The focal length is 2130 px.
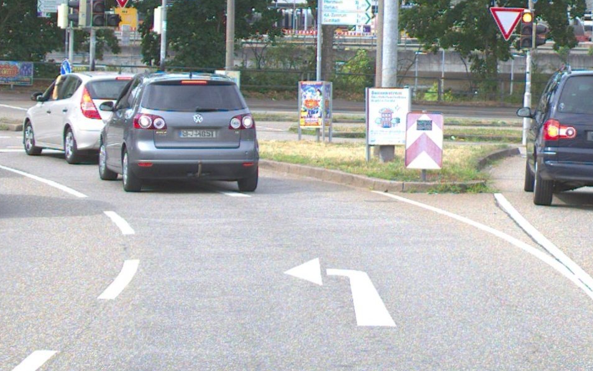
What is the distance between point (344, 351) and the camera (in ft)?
39.3

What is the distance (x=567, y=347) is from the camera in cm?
1238

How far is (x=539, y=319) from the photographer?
539 inches

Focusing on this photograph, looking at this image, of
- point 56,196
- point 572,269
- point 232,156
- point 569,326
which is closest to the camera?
point 569,326

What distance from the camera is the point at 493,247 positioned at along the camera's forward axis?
19.3m

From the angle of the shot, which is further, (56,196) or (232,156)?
(232,156)

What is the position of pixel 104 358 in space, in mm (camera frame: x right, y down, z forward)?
(-1026, 917, 11490)

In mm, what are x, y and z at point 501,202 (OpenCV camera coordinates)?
(2503, 202, 25931)

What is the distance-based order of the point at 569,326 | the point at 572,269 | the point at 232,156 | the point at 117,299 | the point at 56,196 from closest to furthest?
the point at 569,326 < the point at 117,299 < the point at 572,269 < the point at 56,196 < the point at 232,156

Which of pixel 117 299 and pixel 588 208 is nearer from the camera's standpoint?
pixel 117 299

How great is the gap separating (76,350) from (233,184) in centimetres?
1660

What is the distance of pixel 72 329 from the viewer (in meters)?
12.8

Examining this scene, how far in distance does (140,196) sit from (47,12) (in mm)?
42664

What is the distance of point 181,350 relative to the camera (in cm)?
1190

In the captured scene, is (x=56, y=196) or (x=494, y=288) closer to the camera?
(x=494, y=288)

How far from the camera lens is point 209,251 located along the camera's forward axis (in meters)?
18.5

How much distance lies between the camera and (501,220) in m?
23.0

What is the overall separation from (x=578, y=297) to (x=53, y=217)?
8833 millimetres

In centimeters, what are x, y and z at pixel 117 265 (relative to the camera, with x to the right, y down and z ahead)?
(-143, 63, 1705)

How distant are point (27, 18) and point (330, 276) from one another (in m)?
52.3

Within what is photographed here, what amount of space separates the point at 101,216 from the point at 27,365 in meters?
11.1

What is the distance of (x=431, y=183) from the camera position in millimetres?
28335

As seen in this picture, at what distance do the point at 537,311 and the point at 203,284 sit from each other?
2688 mm
